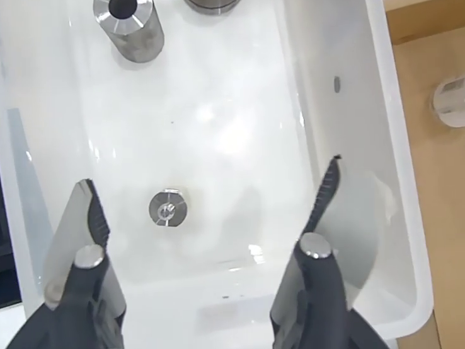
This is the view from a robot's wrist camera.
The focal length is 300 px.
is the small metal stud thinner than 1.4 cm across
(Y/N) N
